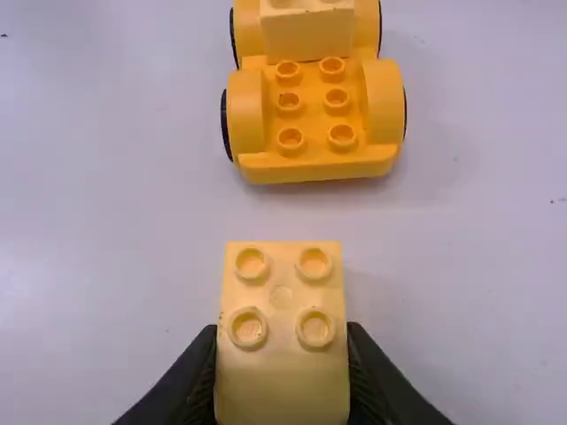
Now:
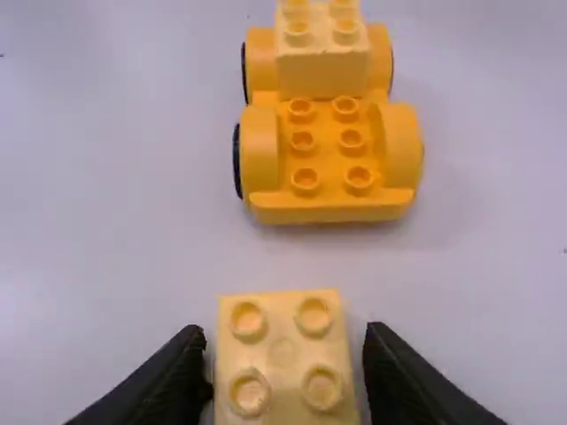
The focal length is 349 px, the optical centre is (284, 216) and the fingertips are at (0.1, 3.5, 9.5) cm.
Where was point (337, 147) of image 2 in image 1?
[323, 107]
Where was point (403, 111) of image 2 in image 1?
[386, 67]
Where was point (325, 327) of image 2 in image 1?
[324, 275]
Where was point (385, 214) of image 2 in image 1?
[370, 171]
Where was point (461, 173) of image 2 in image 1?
[451, 128]
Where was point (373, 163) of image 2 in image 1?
[357, 121]
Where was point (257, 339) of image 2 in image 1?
[259, 282]
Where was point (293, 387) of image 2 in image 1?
[290, 326]
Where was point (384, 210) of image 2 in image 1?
[368, 166]
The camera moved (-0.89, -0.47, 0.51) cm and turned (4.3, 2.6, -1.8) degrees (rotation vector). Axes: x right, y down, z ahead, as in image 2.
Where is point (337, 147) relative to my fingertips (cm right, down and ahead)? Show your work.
Same point in image 1: (323, 107)
Lens distortion: small
With the camera's turn undone = (323, 107) rotated by (-4.3, -2.6, 1.8) degrees = (309, 137)
Parallax in x = 309 − 337 = -28 px
Pixels from centre = 309 − 284 = 25 px
Depth = (focal length × move right − pixels from centre × move ahead) ÷ parallax = (349 × (-0.89) − 25 × 0.51) ÷ (-28) = (-310.61 − 12.75) ÷ (-28) = -323.36 ÷ (-28) = 11.5 cm
Right of the camera = (x − centre x) × depth ÷ focal length = (337 − 284) × 11.5 ÷ 349 = 1.7 cm
Down from the camera = (y − centre y) × depth ÷ focal length = (147 − 216) × 11.5 ÷ 349 = -2.3 cm
Offset = (right, down, depth) − fingertips = (1.7, -2.3, 11.5) − (0.1, 3.5, 9.5) = (1.6, -5.8, 2.0) cm
If I closed now, would that point be between the fingertips? no
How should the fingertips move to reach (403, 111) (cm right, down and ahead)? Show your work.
Same point in image 1: (386, 67)
Lens distortion: small
With the camera's turn undone = (386, 67) rotated by (-4.3, -2.6, 1.8) degrees = (370, 102)
Parallax in x = 370 − 403 = -33 px
Pixels from centre = 370 − 284 = 86 px
Depth = (focal length × move right − pixels from centre × move ahead) ÷ parallax = (349 × (-0.89) − 86 × 0.51) ÷ (-33) = (-310.61 − 43.86) ÷ (-33) = -354.47 ÷ (-33) = 10.7 cm
Right of the camera = (x − centre x) × depth ÷ focal length = (403 − 284) × 10.7 ÷ 349 = 3.6 cm
Down from the camera = (y − centre y) × depth ÷ focal length = (111 − 216) × 10.7 ÷ 349 = -3.2 cm
Offset = (right, down, depth) − fingertips = (3.6, -3.2, 10.7) − (0.1, 3.5, 9.5) = (3.5, -6.7, 1.2) cm
If I closed now, would that point be between the fingertips? no
